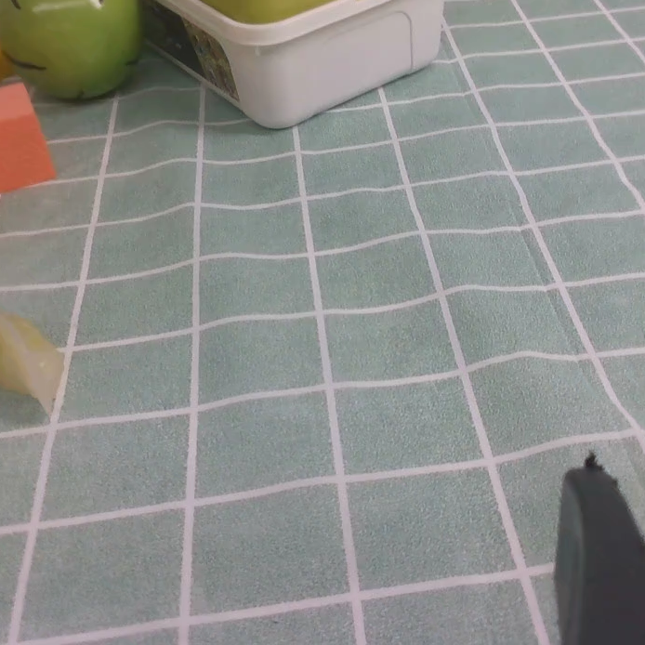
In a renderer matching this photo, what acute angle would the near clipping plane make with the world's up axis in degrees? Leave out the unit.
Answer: 43
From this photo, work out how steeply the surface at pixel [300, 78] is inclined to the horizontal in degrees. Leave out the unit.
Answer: 85
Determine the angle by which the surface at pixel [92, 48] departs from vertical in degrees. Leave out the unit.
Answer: 1
